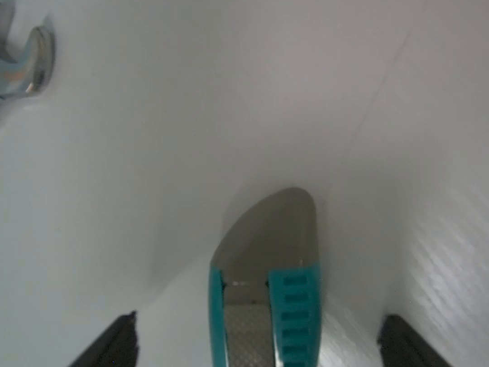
What's the lateral misalignment of the teal utility knife seen at (295, 313) relative to the jaws? Right 1.1cm
Tell me how far into the scene the teal utility knife seen at (295, 313) sits, measured from the camera. Approx. 8.9cm
